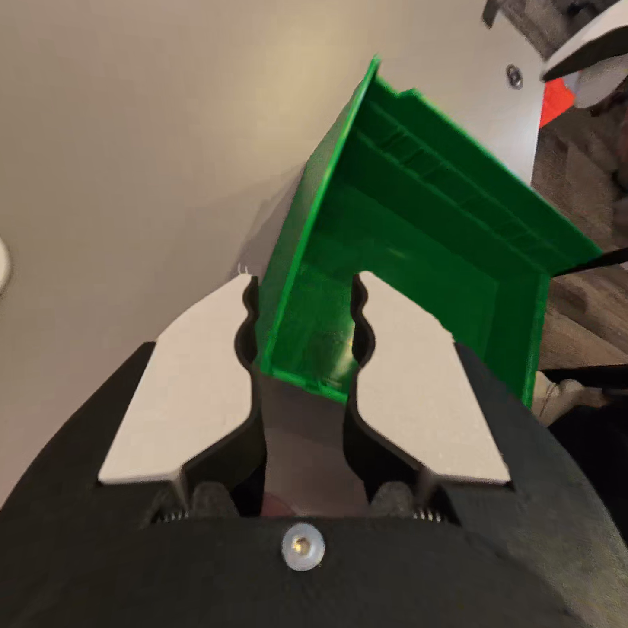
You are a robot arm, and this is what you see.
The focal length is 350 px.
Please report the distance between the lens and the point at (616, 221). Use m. It's 2.115 m away.
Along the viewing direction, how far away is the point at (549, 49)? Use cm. Depth: 193.5 cm.
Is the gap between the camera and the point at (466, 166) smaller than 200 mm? no
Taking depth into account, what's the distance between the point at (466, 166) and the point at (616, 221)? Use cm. Approximately 253.0 cm.
